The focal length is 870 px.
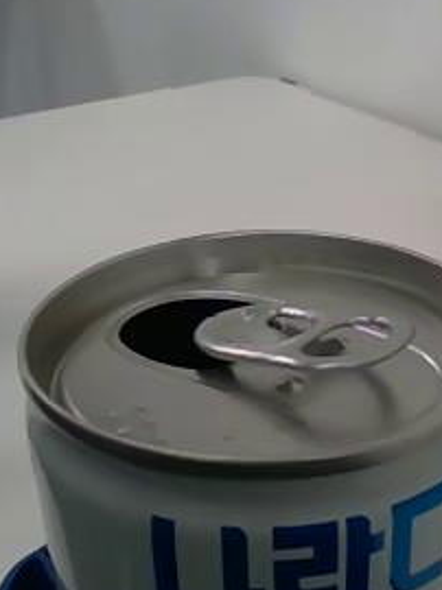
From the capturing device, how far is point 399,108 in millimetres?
784

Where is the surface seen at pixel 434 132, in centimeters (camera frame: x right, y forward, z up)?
(19.0, 75.5, 14.6)

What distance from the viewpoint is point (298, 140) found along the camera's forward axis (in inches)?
28.68

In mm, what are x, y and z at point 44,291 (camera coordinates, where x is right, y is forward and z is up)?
(-101, 502, 2)

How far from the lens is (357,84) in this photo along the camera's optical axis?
82.3 cm

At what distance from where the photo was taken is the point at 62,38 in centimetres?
139.8

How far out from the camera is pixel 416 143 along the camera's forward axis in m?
0.715

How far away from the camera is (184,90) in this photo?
2.879ft

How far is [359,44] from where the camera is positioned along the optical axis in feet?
2.641

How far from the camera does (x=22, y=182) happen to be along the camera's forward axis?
659mm

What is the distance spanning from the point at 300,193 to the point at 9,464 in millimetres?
332

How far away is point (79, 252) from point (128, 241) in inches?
1.26
